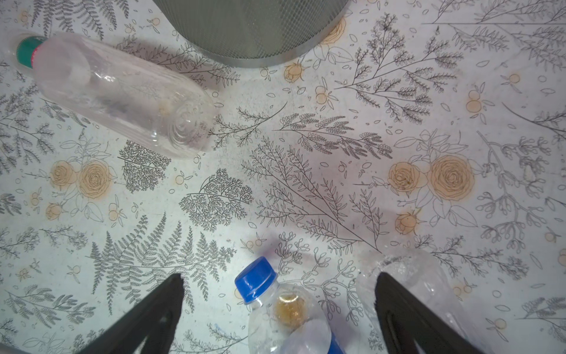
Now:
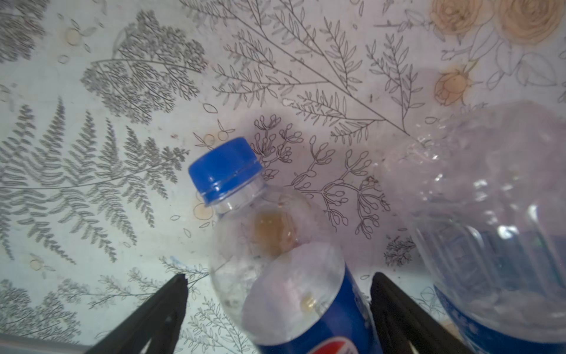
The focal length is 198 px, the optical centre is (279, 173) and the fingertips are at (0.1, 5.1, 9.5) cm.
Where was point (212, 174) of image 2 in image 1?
[251, 284]
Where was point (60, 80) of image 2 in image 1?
[167, 202]
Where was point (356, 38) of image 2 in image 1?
[342, 190]
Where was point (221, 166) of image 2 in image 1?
[256, 280]
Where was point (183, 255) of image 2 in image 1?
[224, 324]
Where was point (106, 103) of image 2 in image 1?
[191, 217]
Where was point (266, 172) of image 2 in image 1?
[285, 269]
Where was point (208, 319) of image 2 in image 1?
out of view
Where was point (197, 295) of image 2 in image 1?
out of view
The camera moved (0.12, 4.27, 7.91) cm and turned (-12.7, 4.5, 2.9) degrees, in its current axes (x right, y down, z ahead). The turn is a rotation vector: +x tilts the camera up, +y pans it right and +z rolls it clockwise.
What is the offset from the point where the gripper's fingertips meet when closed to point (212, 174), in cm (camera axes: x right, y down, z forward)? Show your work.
Same point in image 1: (251, 284)
Lens distortion: small, but non-square pixels can throw off triangulation
Depth ≈ 8.2 cm
Right of the camera = (x - centre x) * depth / focal length = (212 - 279) * 8.2 / 198 = -2.8 cm
Down from the camera = (y - centre y) * depth / focal length = (174 - 173) * 8.2 / 198 = 0.0 cm
Offset = (right, down, depth) - fingertips = (-2.8, 0.0, 8.2) - (0.1, 5.1, 9.5) = (-2.9, -5.1, -1.3) cm
If I closed now, would that point be between the fingertips? no
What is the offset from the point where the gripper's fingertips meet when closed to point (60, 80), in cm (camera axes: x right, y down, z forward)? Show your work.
Same point in image 1: (167, 202)
Lens distortion: small
Without the rotation = (167, 202) rotated by (12.7, -4.5, -2.9) degrees = (147, 164)
Disparity in x = 147 - 60 = 87 px
Pixels from centre = 147 - 279 = -132 px
Depth = (focal length * move right - pixels from centre * move ahead) / disparity = (198 * 0.12 - (-132) * 7.91) / 87 = (23.76 - (-1044.12)) / 87 = 1067.88 / 87 = 12.3 cm
Right of the camera ≈ -13.6 cm
Down from the camera ≈ -5.4 cm
Offset = (right, down, depth) - fingertips = (-13.6, -5.4, 12.3) - (0.1, 5.1, 9.5) = (-13.7, -10.5, 2.8) cm
If I closed now, would that point be between the fingertips? no
